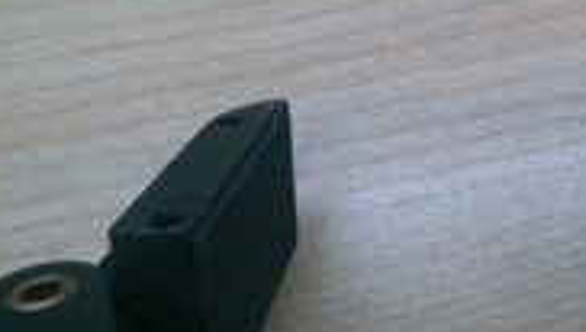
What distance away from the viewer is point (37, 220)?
0.403 feet

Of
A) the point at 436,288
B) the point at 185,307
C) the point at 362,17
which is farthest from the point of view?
the point at 362,17

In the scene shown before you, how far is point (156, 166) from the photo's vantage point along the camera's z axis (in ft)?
0.405

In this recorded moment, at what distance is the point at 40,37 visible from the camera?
0.139m

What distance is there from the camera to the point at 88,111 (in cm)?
13.0

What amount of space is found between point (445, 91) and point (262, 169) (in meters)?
0.048

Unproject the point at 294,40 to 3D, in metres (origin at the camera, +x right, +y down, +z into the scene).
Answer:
(0.001, -0.023, 0.129)

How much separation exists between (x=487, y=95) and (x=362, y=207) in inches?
1.17

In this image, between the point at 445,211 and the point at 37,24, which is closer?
the point at 445,211

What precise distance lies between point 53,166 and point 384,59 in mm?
58

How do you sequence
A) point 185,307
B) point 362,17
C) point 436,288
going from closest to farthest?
point 185,307 → point 436,288 → point 362,17

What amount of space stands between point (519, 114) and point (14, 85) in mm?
89

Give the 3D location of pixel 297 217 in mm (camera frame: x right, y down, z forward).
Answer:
(1, 8, 115)

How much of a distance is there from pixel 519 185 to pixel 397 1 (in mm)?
43

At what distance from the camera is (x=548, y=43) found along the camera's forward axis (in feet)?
0.395

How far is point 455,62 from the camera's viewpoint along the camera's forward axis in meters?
0.122

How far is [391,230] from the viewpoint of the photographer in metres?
0.112

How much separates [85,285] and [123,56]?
72 mm

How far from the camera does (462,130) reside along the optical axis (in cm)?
11.7

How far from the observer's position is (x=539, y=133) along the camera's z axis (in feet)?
0.373

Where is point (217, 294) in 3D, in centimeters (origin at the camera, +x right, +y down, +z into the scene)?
(-0.7, 1.3, 7.3)

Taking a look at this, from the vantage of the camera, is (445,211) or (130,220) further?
(445,211)
